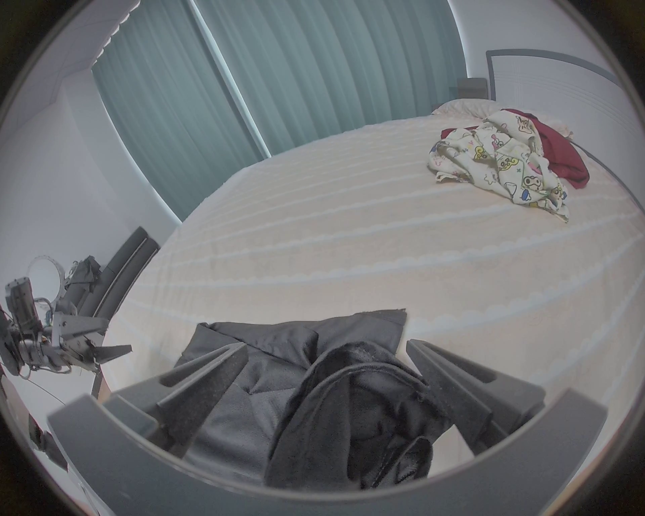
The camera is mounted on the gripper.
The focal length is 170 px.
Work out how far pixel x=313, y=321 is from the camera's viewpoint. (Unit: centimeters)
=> 18.4
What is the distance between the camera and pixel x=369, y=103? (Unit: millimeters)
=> 1010
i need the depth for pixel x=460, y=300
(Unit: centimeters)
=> 14.5
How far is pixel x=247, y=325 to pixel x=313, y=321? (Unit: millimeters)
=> 92
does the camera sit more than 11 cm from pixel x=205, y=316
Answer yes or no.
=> Yes.
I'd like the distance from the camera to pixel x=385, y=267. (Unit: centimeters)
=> 20.5
